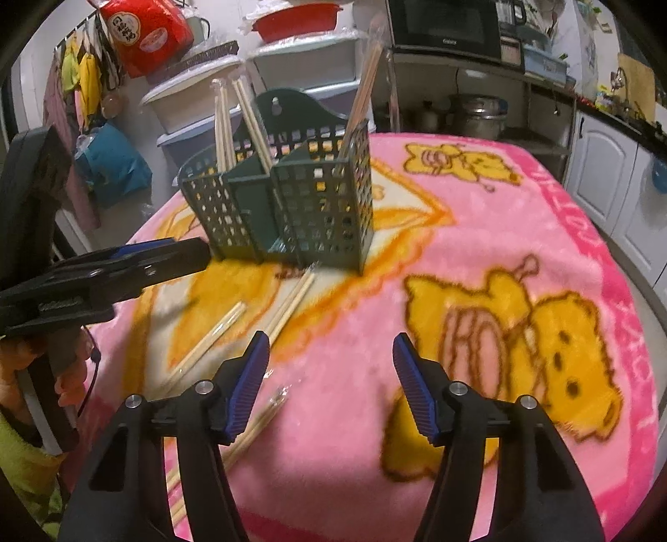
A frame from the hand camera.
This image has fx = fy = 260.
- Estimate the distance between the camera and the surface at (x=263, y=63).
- 52.4 cm
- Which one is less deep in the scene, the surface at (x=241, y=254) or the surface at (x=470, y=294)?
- the surface at (x=470, y=294)
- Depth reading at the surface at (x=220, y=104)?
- 22.1 cm
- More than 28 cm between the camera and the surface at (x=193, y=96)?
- yep
